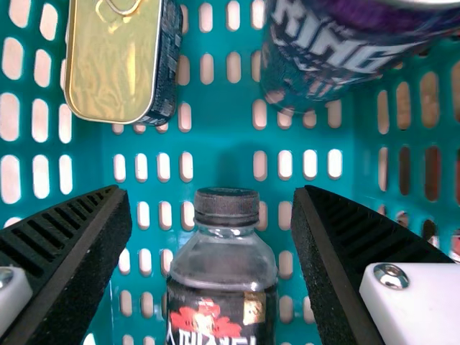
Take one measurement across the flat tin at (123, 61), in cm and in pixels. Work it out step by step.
True span ≈ 6.7 cm
Opposite edges: (66, 59), (177, 63)
Apparent span = sqrt((177 - 66)^2 + (63 - 59)^2) = 111 px
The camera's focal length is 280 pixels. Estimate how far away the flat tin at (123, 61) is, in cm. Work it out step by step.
Depth = focal length * true span / apparent span = 280 * 6.7 / 111 = 16.9 cm
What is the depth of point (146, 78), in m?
0.163
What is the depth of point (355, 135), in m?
0.201
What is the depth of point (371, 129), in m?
0.180
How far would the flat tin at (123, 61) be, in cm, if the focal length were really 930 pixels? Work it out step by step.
Depth = focal length * true span / apparent span = 930 * 6.7 / 111 = 56.1 cm
